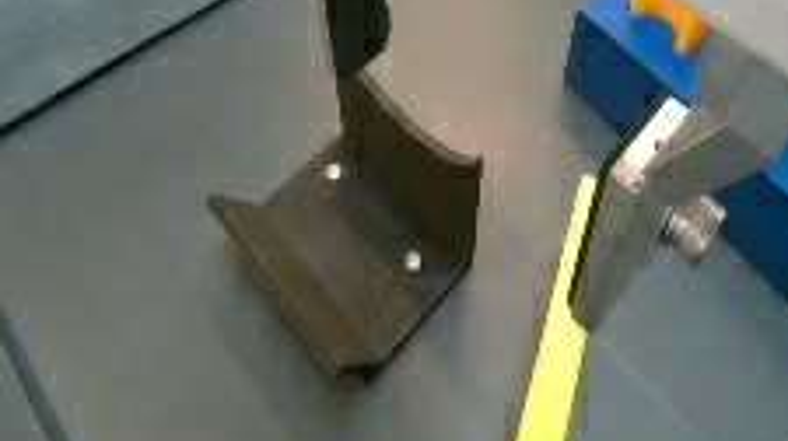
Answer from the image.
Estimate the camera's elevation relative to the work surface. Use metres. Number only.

0.28

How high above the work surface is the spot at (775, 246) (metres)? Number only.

0.02

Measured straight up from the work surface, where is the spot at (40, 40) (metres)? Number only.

0.03

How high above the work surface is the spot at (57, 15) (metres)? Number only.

0.03

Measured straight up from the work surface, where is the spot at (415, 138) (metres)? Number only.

0.06

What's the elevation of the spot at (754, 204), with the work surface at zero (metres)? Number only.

0.03

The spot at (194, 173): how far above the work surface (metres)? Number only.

0.00

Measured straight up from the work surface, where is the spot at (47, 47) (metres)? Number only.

0.02

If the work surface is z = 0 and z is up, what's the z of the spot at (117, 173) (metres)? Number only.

0.00

